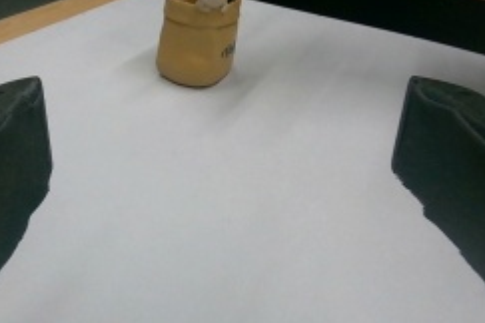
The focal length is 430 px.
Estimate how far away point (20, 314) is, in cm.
21.4
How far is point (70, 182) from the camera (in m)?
0.30
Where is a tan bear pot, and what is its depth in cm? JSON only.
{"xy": [196, 50], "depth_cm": 39.6}
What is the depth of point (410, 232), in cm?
27.9
